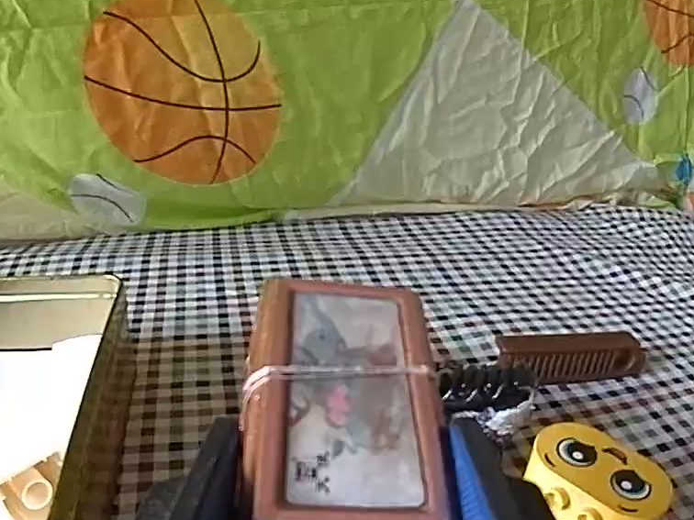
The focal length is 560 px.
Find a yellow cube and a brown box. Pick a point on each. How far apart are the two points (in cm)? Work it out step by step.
Yellow cube: at (597, 485), depth ~ 18.2 cm
Brown box: at (341, 448), depth ~ 10.6 cm
Difference in the image plane ~ 10.2 cm
Depth difference = 18.2 - 10.6 = 7.6 cm
Distance = sqrt(difference in the image plane**2 + depth difference**2) = sqrt(10.2**2 + 7.6**2) = 12.7 cm
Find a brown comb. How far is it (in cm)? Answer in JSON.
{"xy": [555, 357], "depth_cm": 28.4}
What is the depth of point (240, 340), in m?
0.32
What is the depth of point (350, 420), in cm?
11.1
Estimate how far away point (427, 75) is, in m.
0.45
